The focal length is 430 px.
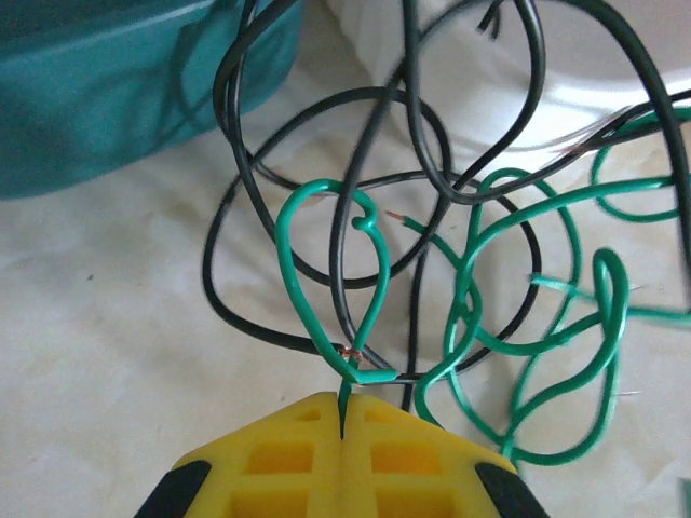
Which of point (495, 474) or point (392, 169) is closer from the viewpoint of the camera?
point (495, 474)

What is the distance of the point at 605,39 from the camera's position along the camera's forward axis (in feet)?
0.682

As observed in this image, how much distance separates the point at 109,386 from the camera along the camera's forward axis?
5.02 inches

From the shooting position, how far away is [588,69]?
200mm

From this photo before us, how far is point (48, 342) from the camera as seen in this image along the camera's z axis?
130mm

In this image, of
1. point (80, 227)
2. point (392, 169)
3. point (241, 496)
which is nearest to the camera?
point (241, 496)

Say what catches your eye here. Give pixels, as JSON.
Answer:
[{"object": "green cable", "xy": [325, 185]}]

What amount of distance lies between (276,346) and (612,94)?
0.118 meters

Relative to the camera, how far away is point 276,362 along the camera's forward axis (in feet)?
0.448

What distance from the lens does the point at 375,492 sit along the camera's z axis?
2.26 inches

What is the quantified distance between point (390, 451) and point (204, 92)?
116 millimetres

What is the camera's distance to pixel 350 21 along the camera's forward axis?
168 mm

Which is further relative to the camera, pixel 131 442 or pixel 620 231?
pixel 620 231

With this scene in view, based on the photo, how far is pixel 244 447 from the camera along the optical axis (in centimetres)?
6.9

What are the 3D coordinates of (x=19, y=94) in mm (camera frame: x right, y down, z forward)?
(-72, -38, 96)

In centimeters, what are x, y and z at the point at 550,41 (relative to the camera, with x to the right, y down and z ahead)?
(10.2, -10.7, 20.3)

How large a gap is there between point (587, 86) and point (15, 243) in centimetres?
17.7

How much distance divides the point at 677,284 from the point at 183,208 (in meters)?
0.193
